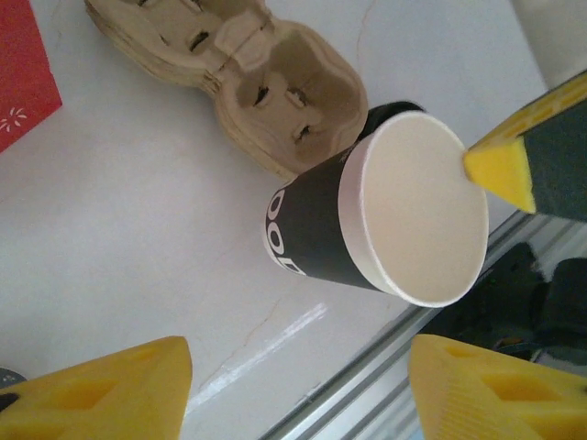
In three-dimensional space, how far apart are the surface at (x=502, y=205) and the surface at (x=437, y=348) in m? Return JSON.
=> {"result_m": 0.436}
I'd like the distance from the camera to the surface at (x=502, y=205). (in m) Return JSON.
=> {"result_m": 0.449}
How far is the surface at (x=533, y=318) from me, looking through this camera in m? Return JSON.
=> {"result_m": 0.340}
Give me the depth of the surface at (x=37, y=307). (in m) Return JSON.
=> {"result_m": 0.241}
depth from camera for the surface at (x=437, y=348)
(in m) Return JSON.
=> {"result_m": 0.080}
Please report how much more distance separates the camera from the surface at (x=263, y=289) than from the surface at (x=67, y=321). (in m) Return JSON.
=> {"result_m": 0.061}
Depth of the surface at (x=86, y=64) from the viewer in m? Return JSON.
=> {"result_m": 0.269}
